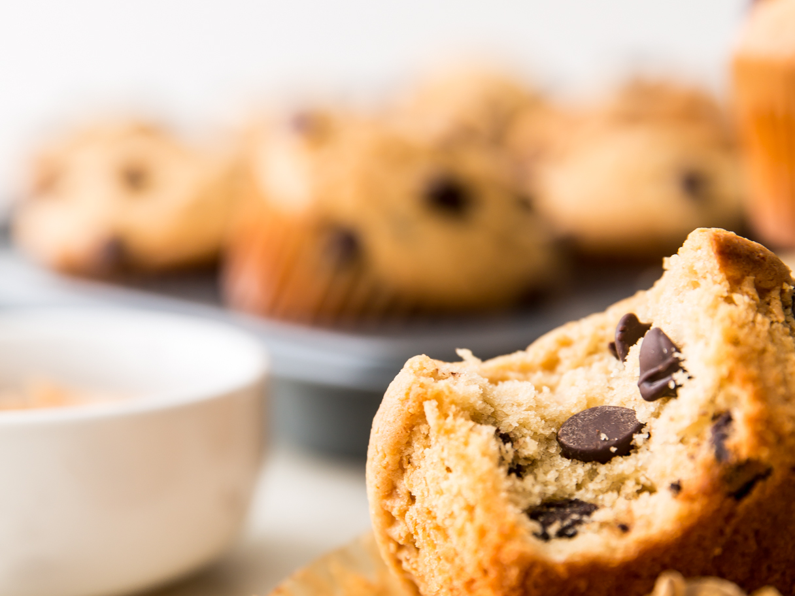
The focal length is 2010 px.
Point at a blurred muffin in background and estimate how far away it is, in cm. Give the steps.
Position in the image: (380, 222)
Opposite edges: (241, 214), (549, 236)
Size in pixels = √((549 - 241)² + (236 - 214)²) = 309 px
Real size ≈ 6.6 cm
Depth = focal length × real size / size in pixels = 2010 × 6.6 / 309 = 42.9 cm
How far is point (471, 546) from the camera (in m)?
0.259
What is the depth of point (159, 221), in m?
0.464
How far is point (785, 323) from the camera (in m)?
0.263
